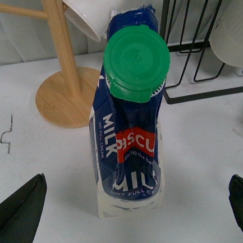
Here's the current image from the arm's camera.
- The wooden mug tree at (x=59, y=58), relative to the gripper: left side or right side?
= left
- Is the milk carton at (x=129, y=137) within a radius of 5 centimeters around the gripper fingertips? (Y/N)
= Y.
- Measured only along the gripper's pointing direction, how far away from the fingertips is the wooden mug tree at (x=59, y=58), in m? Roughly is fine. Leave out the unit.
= 0.21
